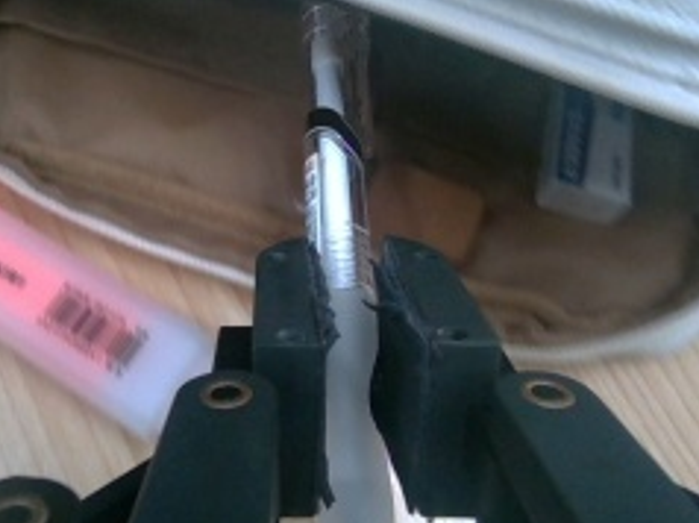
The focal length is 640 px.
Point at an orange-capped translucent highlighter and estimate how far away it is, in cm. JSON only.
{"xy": [118, 351], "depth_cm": 13.3}
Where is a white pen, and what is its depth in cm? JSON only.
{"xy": [356, 521], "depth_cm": 8.6}
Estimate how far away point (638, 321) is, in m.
0.140
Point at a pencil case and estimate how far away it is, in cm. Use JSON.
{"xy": [110, 69], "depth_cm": 17.2}
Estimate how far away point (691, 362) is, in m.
0.145
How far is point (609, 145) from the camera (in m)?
0.151
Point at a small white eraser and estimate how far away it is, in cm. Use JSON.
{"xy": [585, 145], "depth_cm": 15.1}
